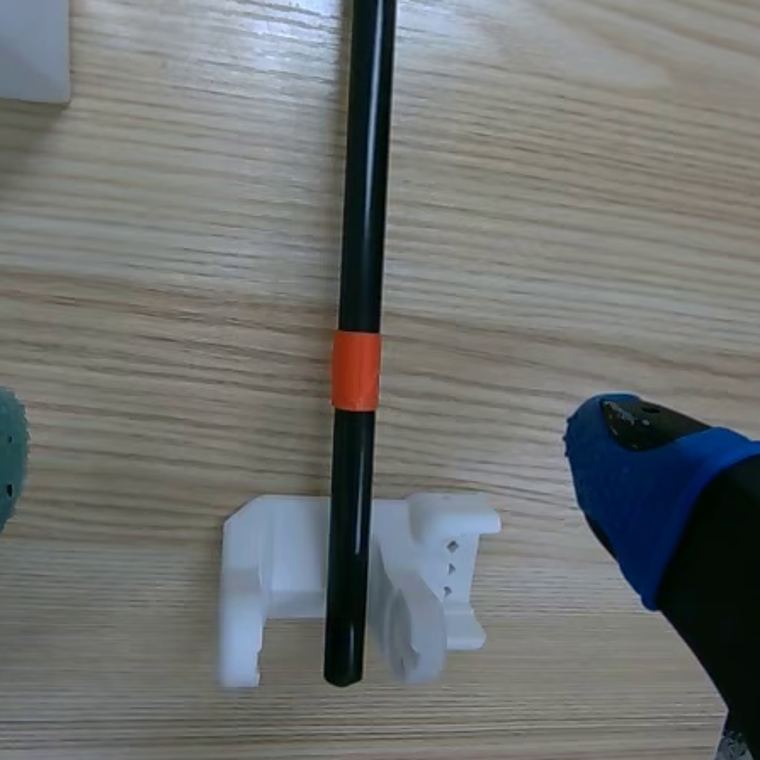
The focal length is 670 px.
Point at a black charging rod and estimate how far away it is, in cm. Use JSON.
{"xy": [359, 245], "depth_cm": 17.7}
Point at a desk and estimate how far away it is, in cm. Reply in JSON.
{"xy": [56, 245], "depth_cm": 18.5}
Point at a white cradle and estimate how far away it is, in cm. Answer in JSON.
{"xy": [271, 585], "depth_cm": 19.1}
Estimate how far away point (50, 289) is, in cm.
18.7
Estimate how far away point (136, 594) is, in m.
0.213
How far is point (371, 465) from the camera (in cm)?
18.6
